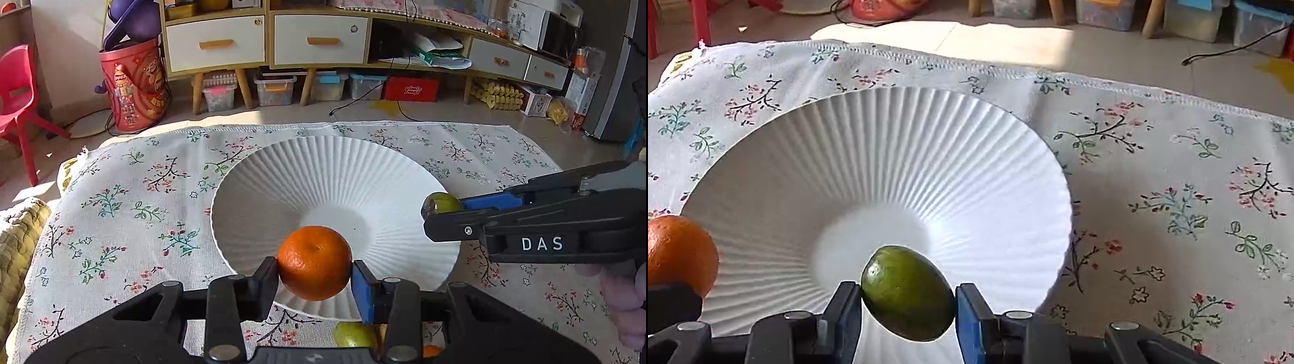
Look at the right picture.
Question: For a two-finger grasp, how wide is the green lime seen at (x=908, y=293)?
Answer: It measures about 3.1 cm.

